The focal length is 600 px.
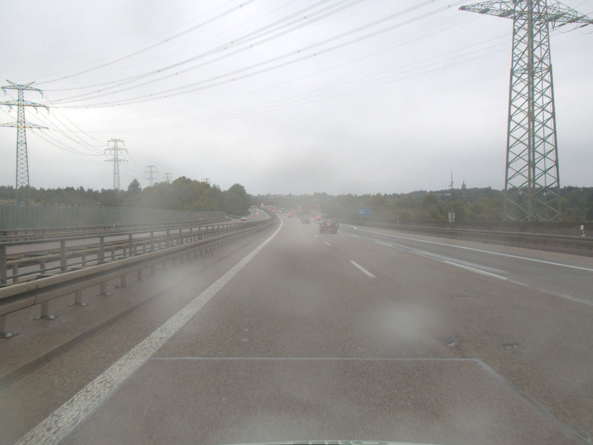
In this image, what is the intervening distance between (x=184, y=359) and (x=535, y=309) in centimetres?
671

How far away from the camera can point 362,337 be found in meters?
7.89

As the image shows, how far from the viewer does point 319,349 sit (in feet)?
23.4

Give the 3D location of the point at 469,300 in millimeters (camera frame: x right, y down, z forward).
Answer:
(3354, 1449, 11561)

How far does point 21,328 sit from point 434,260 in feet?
55.6

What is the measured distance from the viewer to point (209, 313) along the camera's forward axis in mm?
9900

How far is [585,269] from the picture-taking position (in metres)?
18.6

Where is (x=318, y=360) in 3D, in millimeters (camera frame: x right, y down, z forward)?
(243, 1425, 6481)

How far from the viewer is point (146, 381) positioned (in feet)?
19.1

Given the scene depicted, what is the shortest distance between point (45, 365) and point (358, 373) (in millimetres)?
3222

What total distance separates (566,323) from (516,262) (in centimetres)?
1351

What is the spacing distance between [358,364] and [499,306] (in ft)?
17.2

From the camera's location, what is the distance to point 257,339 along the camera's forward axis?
7.70m

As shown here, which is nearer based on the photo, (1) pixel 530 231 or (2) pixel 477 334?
(2) pixel 477 334

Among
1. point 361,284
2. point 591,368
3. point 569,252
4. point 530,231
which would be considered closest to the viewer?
point 591,368

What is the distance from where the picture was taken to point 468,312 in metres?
9.99

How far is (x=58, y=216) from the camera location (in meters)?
64.7

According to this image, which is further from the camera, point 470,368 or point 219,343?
point 219,343

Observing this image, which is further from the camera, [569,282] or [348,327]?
[569,282]

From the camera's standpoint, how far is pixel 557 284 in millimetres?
14431

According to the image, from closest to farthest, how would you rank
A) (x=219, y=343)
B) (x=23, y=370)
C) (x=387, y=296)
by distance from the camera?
1. (x=23, y=370)
2. (x=219, y=343)
3. (x=387, y=296)

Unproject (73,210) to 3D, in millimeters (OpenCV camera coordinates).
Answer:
(-25738, -1342, 69842)

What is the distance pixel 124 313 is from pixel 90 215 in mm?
69448
